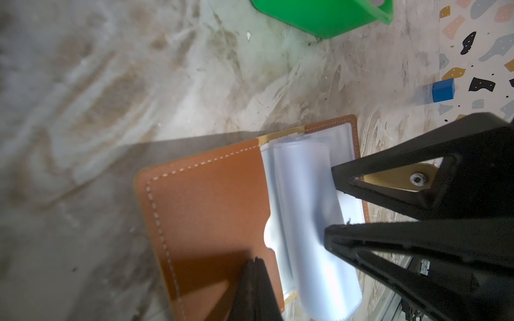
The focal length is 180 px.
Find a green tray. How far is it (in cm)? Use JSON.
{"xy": [325, 18], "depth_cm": 10.8}
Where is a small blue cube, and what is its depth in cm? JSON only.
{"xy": [443, 88], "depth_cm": 37.9}
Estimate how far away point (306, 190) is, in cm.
10.5
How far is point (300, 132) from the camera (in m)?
0.12
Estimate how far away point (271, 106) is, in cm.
10.9
